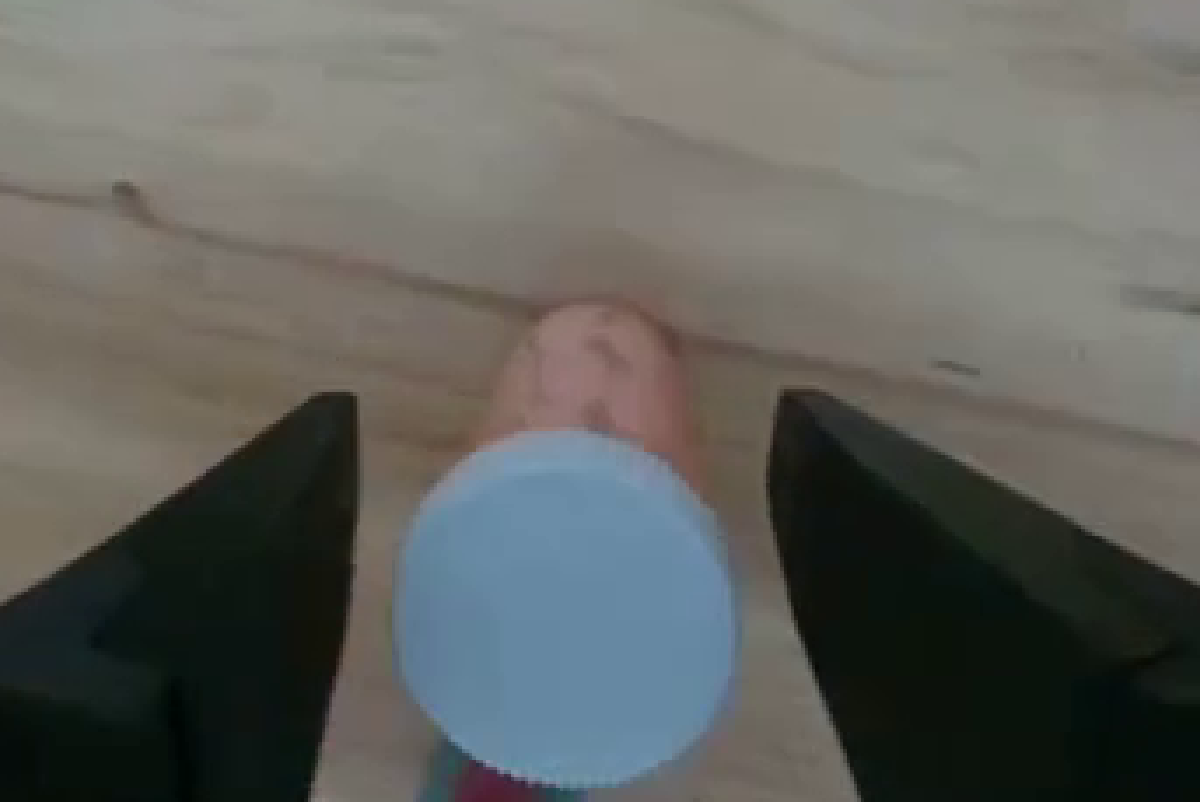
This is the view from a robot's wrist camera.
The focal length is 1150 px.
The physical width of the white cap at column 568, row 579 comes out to 24 mm.
